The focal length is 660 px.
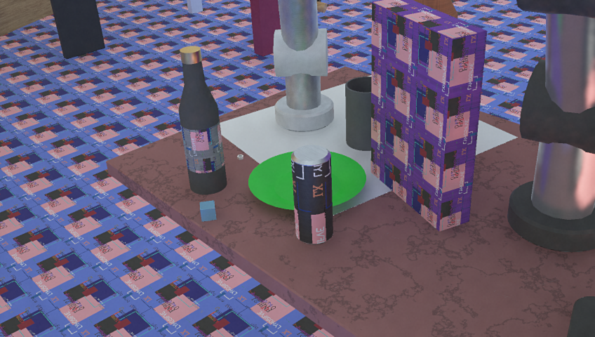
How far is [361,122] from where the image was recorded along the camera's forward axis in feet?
3.690

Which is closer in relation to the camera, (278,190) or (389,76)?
(389,76)

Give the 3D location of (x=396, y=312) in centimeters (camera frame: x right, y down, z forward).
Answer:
(12.0, 17.3, 79.6)

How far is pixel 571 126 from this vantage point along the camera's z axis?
2.647ft

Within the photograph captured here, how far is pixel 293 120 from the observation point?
1215 mm

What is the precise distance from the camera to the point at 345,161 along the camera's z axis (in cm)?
109.0

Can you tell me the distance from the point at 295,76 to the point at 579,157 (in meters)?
0.532

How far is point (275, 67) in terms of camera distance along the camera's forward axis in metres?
1.179

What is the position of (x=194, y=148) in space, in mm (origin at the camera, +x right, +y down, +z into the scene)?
(-158, -31, 1012)

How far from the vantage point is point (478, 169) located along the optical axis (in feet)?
3.534

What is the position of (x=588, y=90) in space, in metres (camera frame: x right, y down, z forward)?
(0.338, -0.091, 0.769)

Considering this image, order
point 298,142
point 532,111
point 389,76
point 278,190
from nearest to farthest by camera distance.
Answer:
point 532,111 < point 389,76 < point 278,190 < point 298,142

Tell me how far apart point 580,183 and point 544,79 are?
5.75 inches

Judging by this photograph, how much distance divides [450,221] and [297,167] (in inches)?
9.44

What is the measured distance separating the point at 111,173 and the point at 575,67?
0.782 meters

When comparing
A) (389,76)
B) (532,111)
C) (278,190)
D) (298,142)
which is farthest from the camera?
(298,142)

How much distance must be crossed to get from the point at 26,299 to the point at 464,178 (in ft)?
4.583

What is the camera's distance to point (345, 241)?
3.036 ft

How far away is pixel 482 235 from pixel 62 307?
1.289 m

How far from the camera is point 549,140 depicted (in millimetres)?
844

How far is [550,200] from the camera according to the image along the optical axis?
88.3 centimetres

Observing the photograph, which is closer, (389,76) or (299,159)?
(299,159)
